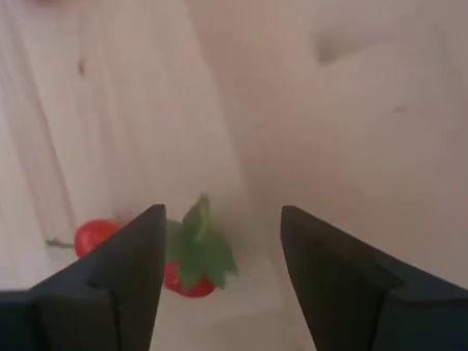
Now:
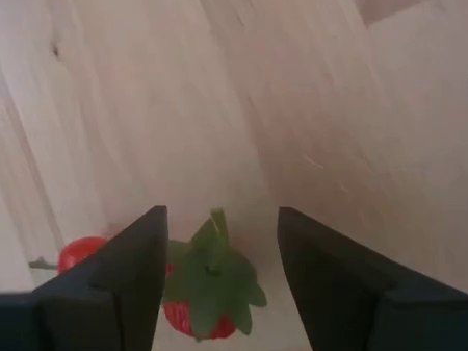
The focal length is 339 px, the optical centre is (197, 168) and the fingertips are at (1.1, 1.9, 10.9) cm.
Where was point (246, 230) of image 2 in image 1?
[228, 221]
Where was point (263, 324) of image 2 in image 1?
[237, 288]
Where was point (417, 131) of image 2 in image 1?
[355, 148]
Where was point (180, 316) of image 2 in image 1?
[171, 274]
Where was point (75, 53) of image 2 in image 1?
[97, 70]
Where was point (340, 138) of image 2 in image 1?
[299, 148]
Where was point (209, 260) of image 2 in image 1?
[195, 236]
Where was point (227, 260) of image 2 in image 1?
[208, 237]
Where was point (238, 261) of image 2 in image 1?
[217, 239]
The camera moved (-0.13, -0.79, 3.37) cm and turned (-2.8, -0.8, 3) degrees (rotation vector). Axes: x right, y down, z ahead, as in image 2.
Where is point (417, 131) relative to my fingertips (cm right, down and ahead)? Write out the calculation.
In image 1: (355, 148)
Lens distortion: small
Without the rotation = (355, 148) rotated by (2.8, 0.8, -3) degrees = (360, 123)
Parallax in x = 360 − 417 = -57 px
Pixels from centre = 360 − 197 = 163 px
Depth = (focal length × move right − pixels from centre × move ahead) / parallax = (339 × (-0.13) − 163 × 3.37) / (-57) = (-44.07 − 549.31) / (-57) = -593.38 / (-57) = 10.4 cm
Right of the camera = (x − centre x) × depth / focal length = (417 − 197) × 10.4 / 339 = 6.7 cm
Down from the camera = (y − centre y) × depth / focal length = (131 − 168) × 10.4 / 339 = -1.1 cm
From the fingertips = (right, down, depth) − fingertips = (6.7, -1.1, 10.4) − (1.1, 1.9, 10.9) = (5.6, -3.0, -0.5) cm
Would closing now pinch that exact spot? no
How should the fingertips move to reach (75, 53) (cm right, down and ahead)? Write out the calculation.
In image 1: (97, 70)
Lens distortion: small
Without the rotation = (97, 70) rotated by (2.8, 0.8, -3) degrees = (95, 58)
Parallax in x = 95 − 75 = 20 px
Pixels from centre = 95 − 197 = -102 px
Depth = (focal length × move right − pixels from centre × move ahead) / parallax = (339 × (-0.13) − (-102) × 3.37) / 20 = (-44.07 − (-343.74)) / 20 = 299.67 / 20 = 15.0 cm
Right of the camera = (x − centre x) × depth / focal length = (75 − 197) × 15.0 / 339 = -5.4 cm
Down from the camera = (y − centre y) × depth / focal length = (53 − 168) × 15.0 / 339 = -5.1 cm
From the fingertips = (right, down, depth) − fingertips = (-5.4, -5.1, 15.0) − (1.1, 1.9, 10.9) = (-6.5, -7.0, 4.1) cm
Would closing now pinch that exact spot? no
